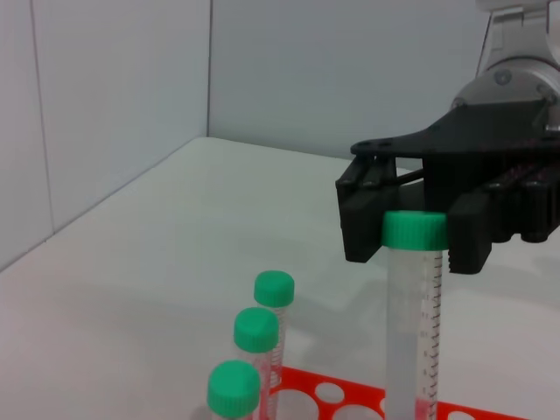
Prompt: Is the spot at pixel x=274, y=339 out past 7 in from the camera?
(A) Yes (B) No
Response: A

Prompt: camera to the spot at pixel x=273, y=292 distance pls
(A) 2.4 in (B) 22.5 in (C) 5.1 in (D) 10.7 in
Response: D

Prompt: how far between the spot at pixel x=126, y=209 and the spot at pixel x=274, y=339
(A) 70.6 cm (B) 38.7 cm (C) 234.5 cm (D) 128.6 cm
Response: B

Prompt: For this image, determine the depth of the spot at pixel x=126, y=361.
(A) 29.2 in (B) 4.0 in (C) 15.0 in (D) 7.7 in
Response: C

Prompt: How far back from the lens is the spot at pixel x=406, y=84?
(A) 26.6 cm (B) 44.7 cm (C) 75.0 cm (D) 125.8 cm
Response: C

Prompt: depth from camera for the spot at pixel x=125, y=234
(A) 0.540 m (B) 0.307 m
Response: A

